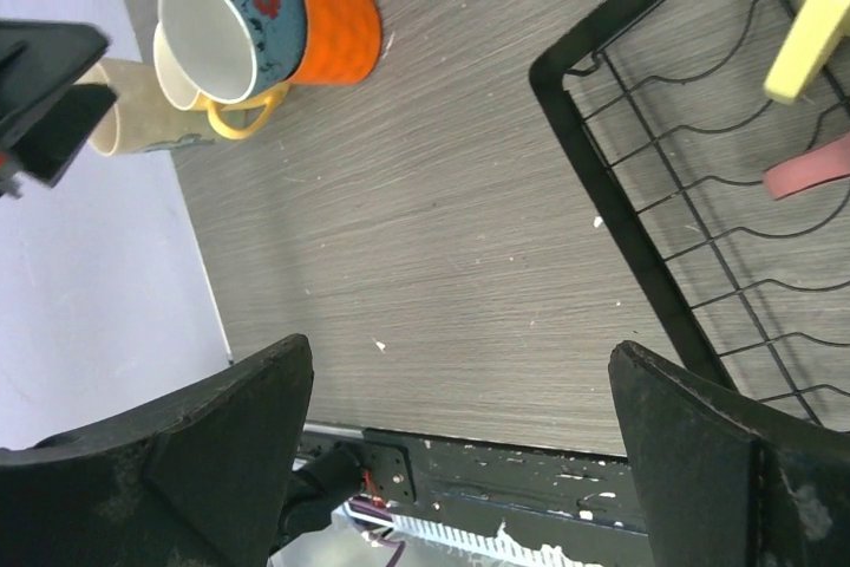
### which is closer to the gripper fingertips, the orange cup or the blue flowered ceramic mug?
blue flowered ceramic mug

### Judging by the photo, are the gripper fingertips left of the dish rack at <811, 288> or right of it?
left

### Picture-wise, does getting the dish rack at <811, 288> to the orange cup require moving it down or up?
up

